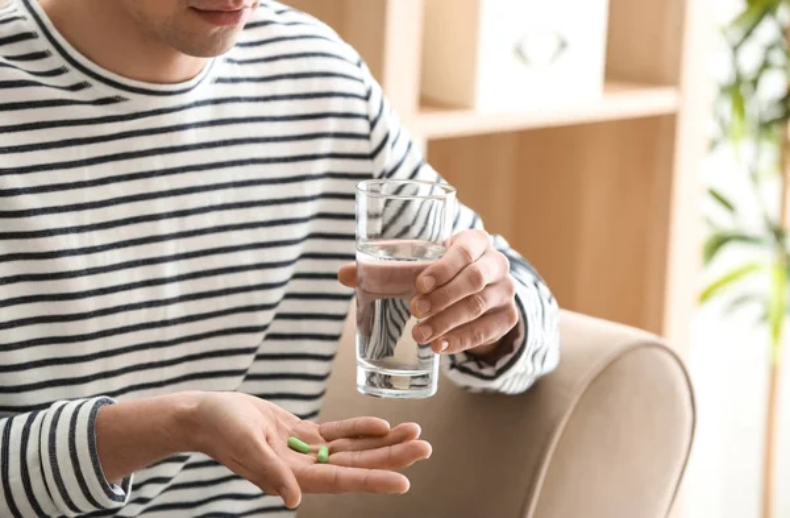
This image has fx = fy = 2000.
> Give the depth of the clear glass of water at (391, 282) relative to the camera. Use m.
Approx. 1.32 meters.
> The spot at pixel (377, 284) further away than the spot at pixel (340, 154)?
No.
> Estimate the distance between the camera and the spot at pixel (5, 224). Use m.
Approx. 1.45 meters.
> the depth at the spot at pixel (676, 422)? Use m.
Approx. 1.63 meters.
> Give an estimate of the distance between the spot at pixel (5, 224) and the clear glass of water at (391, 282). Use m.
Approx. 0.31 meters.
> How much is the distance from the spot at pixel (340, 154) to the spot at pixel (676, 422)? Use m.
Approx. 0.35 meters.
